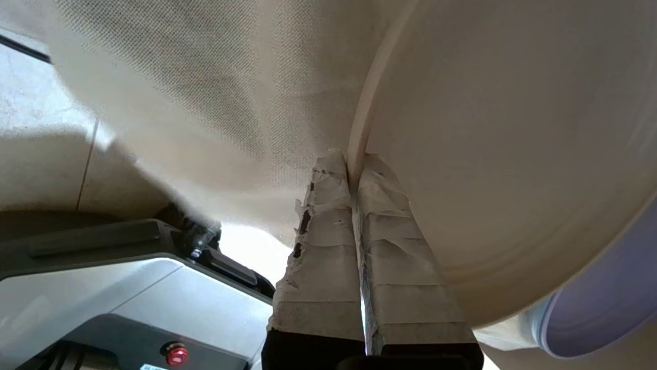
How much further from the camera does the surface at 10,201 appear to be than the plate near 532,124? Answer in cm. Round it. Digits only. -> 33
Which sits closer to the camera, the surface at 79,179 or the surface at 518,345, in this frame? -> surface at 518,345
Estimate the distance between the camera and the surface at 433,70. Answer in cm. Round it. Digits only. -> 15
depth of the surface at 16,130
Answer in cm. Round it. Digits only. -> 49
